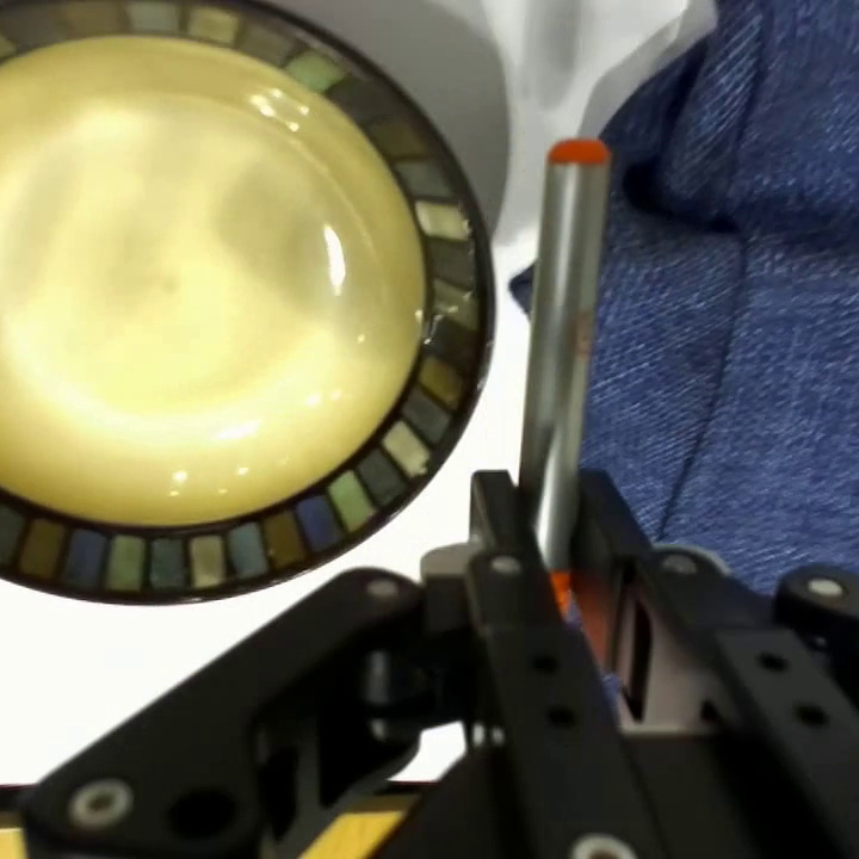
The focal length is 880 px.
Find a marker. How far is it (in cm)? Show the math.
Pixel: (568, 323)
Endpoints: (530, 359), (588, 365)
Apparent size = √((588 - 530)² + (365 - 359)²) = 58 px
Actual size ≈ 1.0 cm
Distance = focal length · actual size / apparent size = 880 · 1.0 / 58 = 15.2 cm
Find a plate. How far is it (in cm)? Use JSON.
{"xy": [146, 276], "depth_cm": 29.3}
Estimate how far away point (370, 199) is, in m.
0.29
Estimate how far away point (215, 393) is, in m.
0.32
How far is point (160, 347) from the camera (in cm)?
30.7
